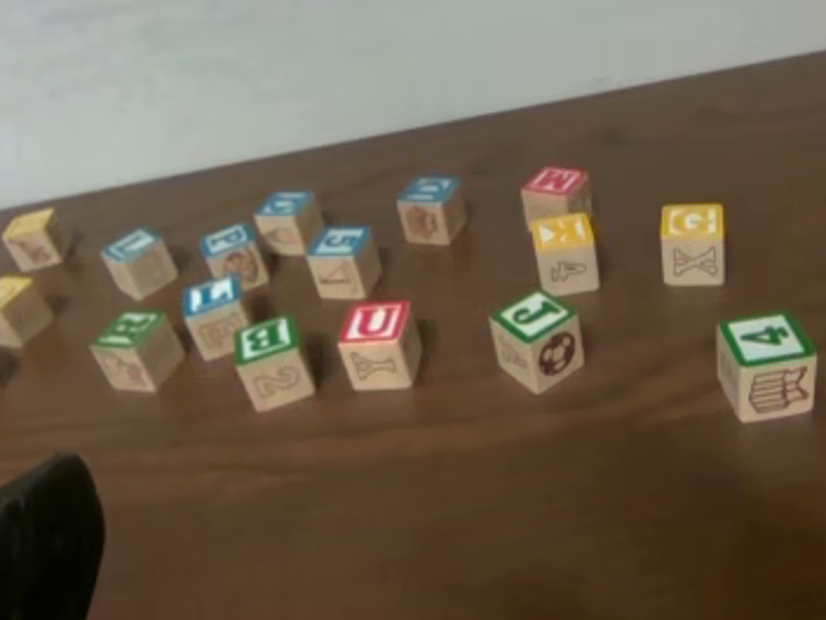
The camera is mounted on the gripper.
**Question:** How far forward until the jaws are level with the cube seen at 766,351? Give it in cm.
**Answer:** The cube seen at 766,351: 18.1 cm.

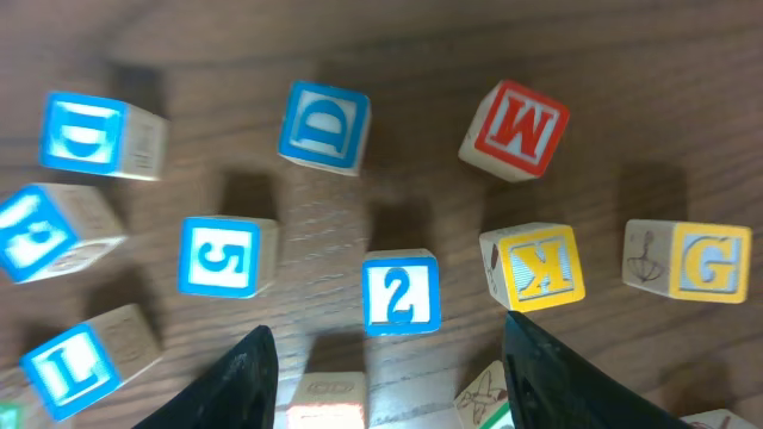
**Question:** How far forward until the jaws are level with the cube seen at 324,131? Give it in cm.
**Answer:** The cube seen at 324,131: 7.9 cm.

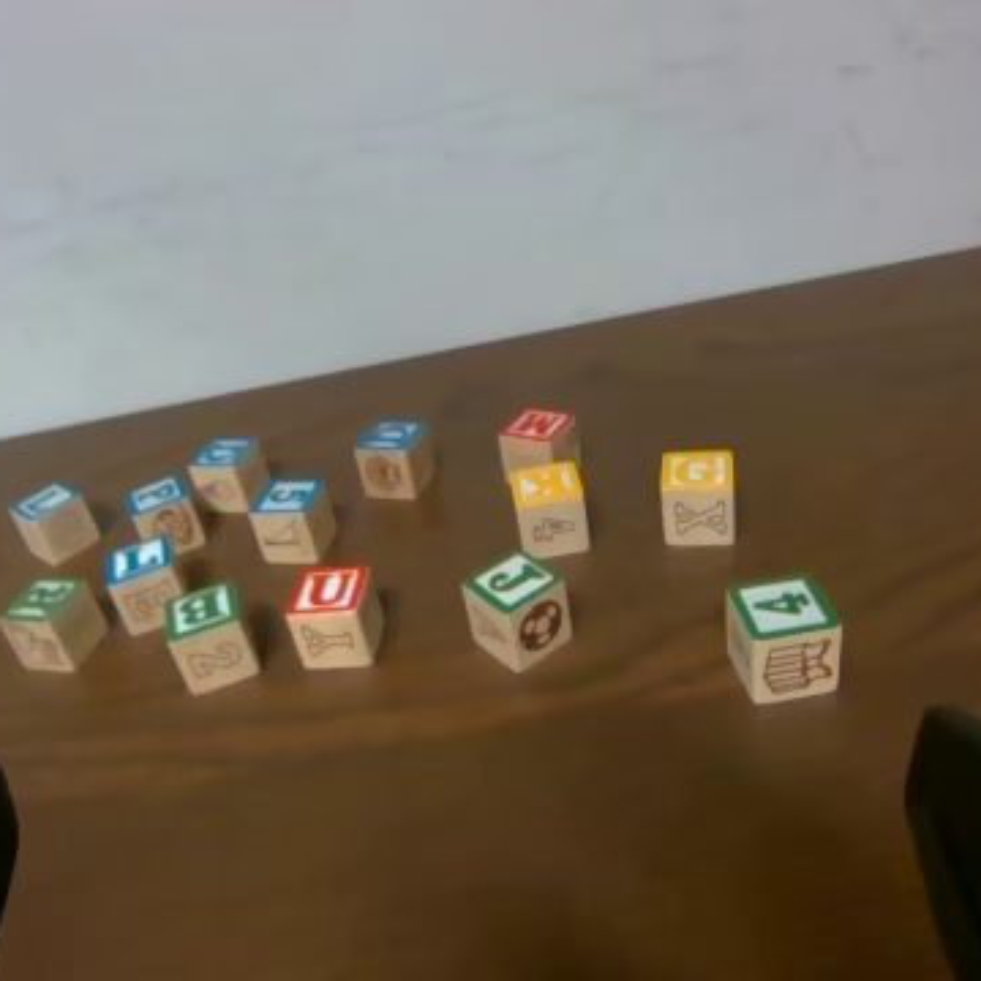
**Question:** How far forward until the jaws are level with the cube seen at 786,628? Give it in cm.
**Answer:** The cube seen at 786,628: 17.9 cm.

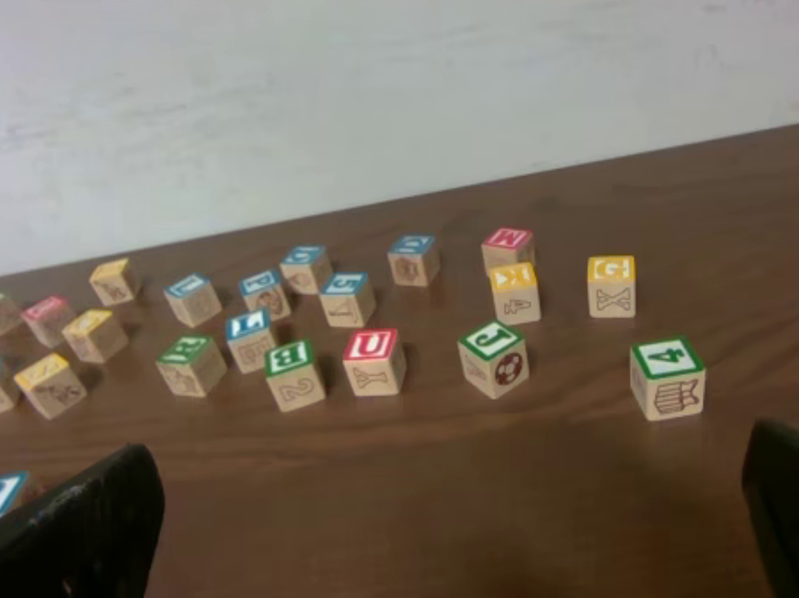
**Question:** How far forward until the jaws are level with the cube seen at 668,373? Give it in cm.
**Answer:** The cube seen at 668,373: 17.6 cm.

